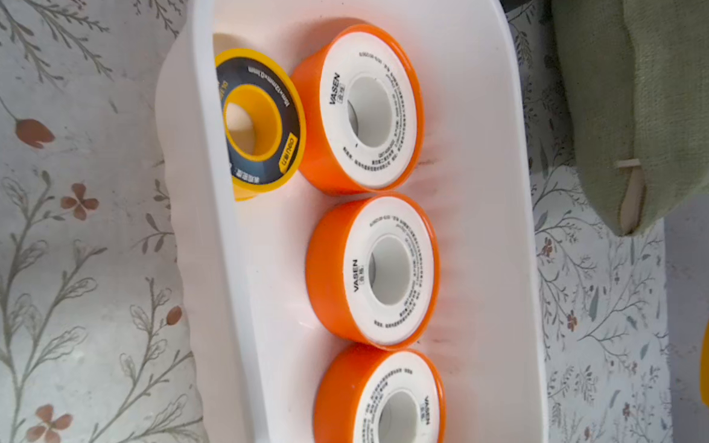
How do point (x=364, y=50) and point (x=457, y=224) compare, which is closer to the camera? -> Point (x=364, y=50)
What's the camera depth reading for point (x=104, y=45)? -> 0.133 m
Distance of point (x=356, y=189) from the lens? -> 0.194 m
In the actual world, point (x=104, y=45) is how far from point (x=579, y=215)? -> 0.417 m
How far from the camera would you say point (x=157, y=170) is? -> 0.144 m
Estimate how far from the lens point (x=579, y=215) is. -> 0.436 m
Please tell me the depth of point (x=565, y=286) as seen from the camera. -> 0.414 m
